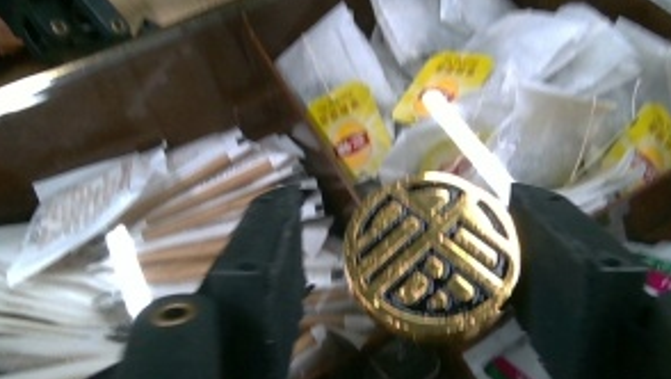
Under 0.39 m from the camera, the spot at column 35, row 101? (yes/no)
yes
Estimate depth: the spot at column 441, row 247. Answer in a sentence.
The spot at column 441, row 247 lies at roughly 85 mm from the camera.
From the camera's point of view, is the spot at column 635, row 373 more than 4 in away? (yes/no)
no
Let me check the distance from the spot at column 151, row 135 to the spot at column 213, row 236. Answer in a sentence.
The distance separating the spot at column 151, row 135 and the spot at column 213, row 236 is roughly 74 mm.
